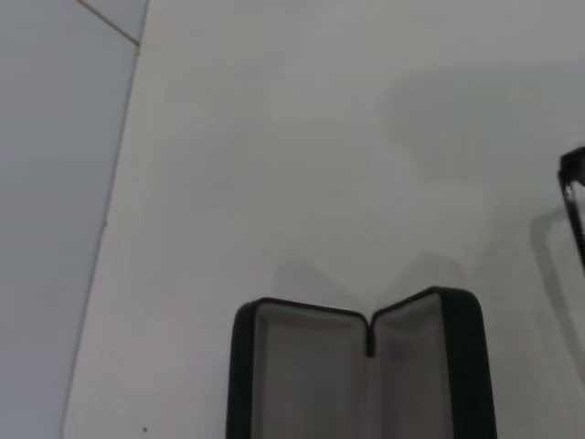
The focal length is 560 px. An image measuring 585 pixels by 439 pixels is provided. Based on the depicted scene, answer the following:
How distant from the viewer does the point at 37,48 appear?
12.98 inches

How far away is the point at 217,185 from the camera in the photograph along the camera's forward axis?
13.12 inches

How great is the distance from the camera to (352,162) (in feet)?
0.947

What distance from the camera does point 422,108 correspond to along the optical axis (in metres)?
0.277

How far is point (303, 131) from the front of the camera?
311 mm

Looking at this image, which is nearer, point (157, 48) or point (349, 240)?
point (349, 240)

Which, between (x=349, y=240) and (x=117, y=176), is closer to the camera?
(x=349, y=240)

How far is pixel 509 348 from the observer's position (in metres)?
0.220

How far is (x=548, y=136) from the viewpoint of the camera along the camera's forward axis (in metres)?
0.241

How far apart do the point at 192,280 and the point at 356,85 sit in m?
0.143

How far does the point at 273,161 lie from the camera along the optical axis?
316mm

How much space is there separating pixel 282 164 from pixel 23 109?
5.95 inches

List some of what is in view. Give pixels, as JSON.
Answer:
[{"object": "case", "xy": [366, 365]}]

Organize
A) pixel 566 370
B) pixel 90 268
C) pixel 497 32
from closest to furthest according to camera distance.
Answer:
pixel 566 370, pixel 497 32, pixel 90 268

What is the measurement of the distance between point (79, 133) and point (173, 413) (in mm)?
180

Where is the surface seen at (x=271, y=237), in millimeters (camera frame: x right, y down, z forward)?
(-8, 8, 301)

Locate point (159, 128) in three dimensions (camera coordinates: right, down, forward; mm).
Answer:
(-85, -63, 375)

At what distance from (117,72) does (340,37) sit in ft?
0.518
